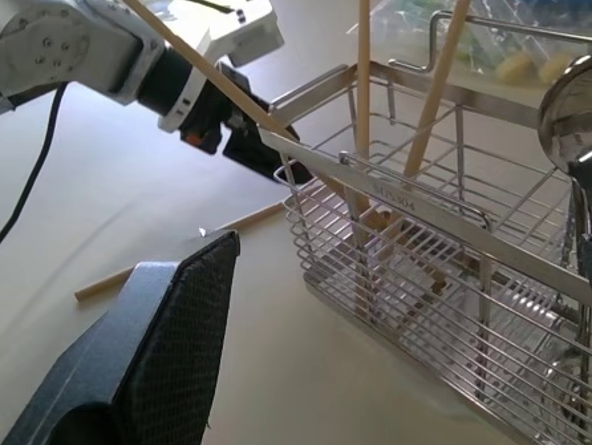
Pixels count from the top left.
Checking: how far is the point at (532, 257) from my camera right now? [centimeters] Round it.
The point at (532, 257) sits 17 cm from the camera.

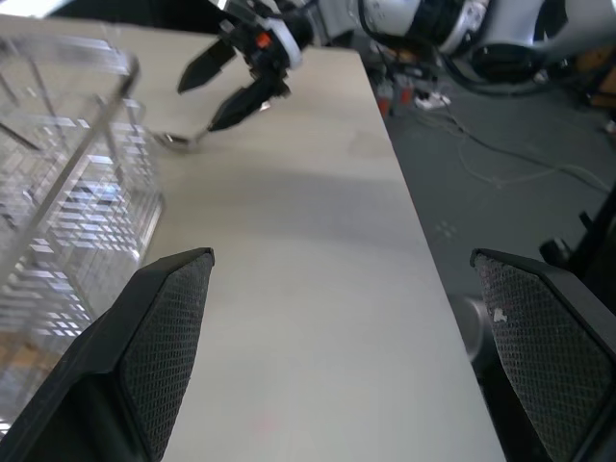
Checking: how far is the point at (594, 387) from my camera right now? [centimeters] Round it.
The point at (594, 387) sits 6 cm from the camera.

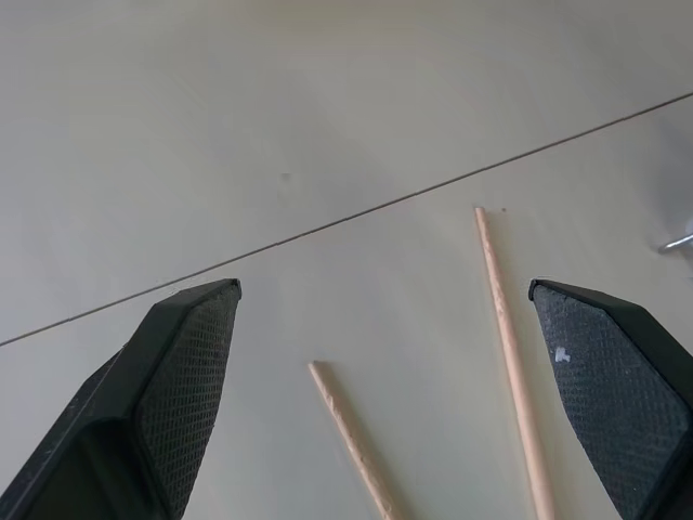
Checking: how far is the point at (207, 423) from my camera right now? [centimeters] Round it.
The point at (207, 423) sits 8 cm from the camera.

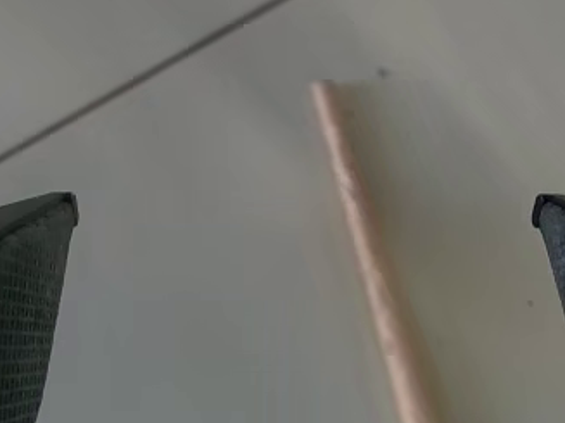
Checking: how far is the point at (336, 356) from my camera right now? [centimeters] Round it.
The point at (336, 356) sits 13 cm from the camera.

